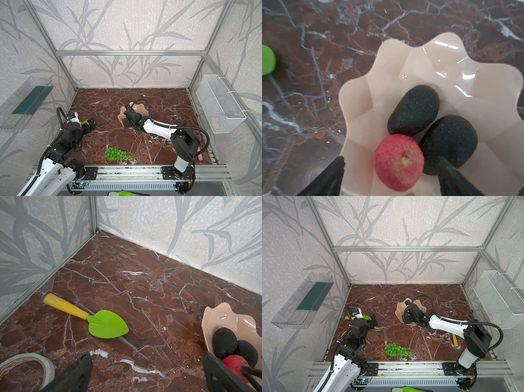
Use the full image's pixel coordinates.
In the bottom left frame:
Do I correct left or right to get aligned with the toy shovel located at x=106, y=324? Left.
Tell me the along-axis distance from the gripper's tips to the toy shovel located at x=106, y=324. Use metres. About 0.175 metres.
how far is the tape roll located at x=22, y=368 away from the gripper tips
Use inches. About 11.0 inches.
